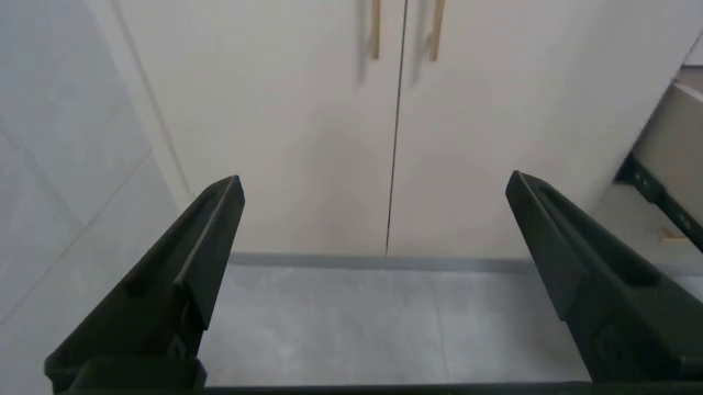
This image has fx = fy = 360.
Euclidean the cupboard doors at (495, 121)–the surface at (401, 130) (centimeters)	15.5
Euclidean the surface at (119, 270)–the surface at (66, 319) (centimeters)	11.3
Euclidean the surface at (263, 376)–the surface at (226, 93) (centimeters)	57.1
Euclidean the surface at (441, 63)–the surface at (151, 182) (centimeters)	54.6
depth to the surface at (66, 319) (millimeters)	476
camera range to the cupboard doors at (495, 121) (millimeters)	588
